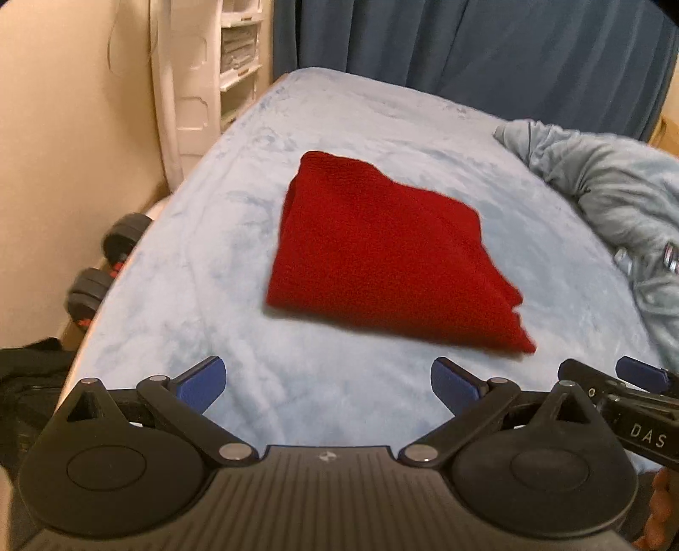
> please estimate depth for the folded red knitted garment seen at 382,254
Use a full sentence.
The range from the camera to the folded red knitted garment seen at 382,254 is 371 mm.
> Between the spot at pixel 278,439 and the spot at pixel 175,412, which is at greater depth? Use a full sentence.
Out of the spot at pixel 278,439 and the spot at pixel 175,412, the one further from the camera is the spot at pixel 278,439.
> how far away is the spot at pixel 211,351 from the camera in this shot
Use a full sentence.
In this image, the depth of the spot at pixel 211,351 is roughly 304 mm.
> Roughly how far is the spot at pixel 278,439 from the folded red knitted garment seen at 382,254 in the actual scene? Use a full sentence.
In the real scene, the spot at pixel 278,439 and the folded red knitted garment seen at 382,254 are separated by 236 mm, point to point.
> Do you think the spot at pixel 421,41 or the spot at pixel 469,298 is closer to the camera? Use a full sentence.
Of the spot at pixel 421,41 and the spot at pixel 469,298, nearest the camera position is the spot at pixel 469,298.
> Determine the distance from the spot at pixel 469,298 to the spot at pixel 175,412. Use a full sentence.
The spot at pixel 175,412 lies at a distance from the spot at pixel 469,298 of about 352 mm.
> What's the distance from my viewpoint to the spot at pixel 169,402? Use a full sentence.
The depth of the spot at pixel 169,402 is 76 mm.
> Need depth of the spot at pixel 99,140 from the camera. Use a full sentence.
In this image, the depth of the spot at pixel 99,140 is roughly 660 mm.
